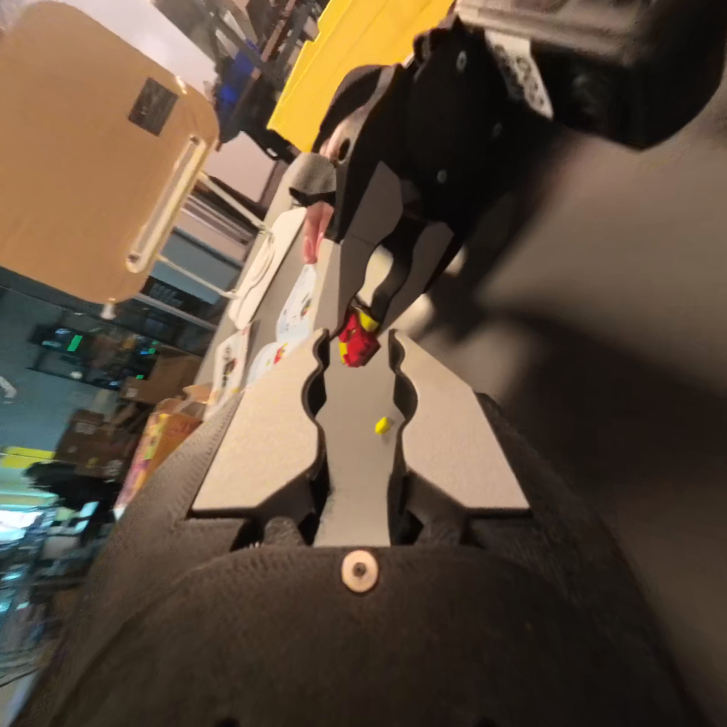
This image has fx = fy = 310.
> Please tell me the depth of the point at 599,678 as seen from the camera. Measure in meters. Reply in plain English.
The point at 599,678 is at a depth of 0.040 meters.
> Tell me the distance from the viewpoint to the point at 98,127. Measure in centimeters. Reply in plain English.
The distance between the lens and the point at 98,127 is 40.8 centimeters.
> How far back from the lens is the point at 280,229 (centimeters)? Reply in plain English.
The distance between the lens and the point at 280,229 is 55.1 centimeters.
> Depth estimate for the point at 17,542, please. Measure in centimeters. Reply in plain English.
From where the picture was taken, the point at 17,542 is about 350.5 centimeters away.
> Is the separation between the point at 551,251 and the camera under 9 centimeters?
no
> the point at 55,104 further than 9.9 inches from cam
yes
